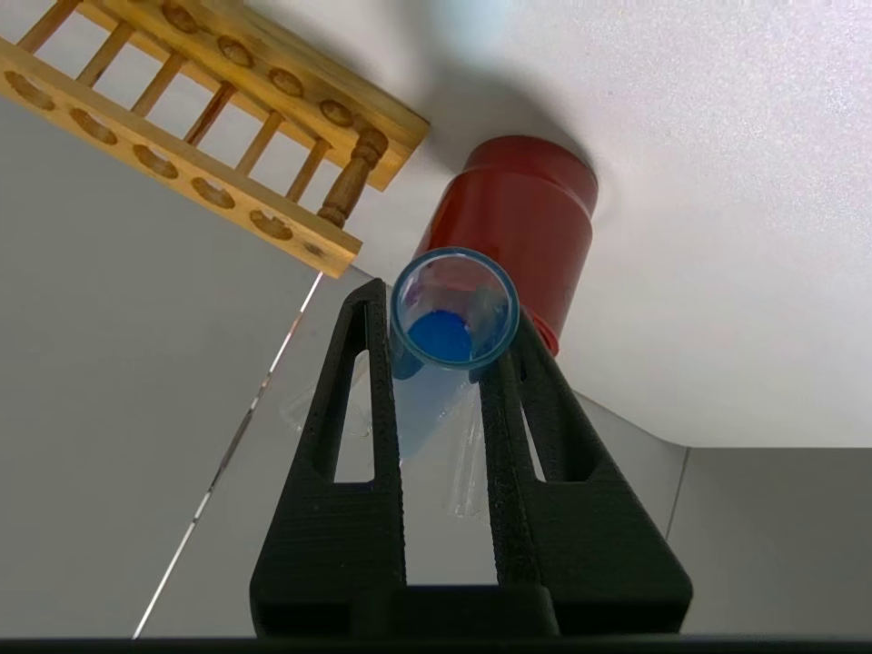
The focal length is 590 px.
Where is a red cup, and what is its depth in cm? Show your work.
Position in the image: (516, 207)
Opposite edges: (455, 177), (582, 267)
Apparent span = sqrt((582 - 455)**2 + (267 - 177)**2) = 156 px
Real span ~ 7.3 cm
Distance from the camera = focal length * real span / apparent span = 590 * 7.3 / 156 = 27.6 cm
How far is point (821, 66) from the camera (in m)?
0.195
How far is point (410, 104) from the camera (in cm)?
29.3
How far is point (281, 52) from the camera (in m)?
0.278
